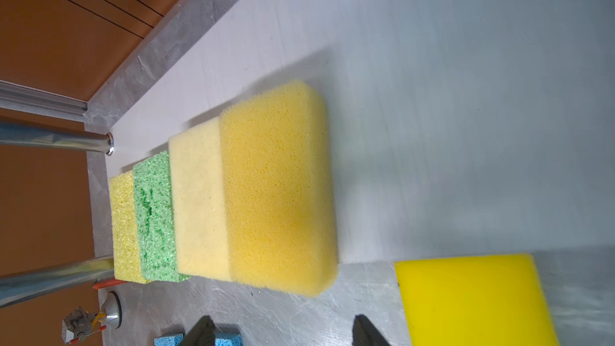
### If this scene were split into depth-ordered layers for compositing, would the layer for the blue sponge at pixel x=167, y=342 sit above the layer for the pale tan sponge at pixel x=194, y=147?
no

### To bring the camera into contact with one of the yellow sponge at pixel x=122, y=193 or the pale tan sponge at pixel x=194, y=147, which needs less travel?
the pale tan sponge

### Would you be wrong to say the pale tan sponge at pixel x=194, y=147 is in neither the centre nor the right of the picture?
no

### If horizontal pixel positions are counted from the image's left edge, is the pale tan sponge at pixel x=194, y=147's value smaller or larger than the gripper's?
smaller

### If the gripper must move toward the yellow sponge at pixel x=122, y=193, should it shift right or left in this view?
left

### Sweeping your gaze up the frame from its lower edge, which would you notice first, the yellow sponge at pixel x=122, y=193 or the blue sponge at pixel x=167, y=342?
the blue sponge

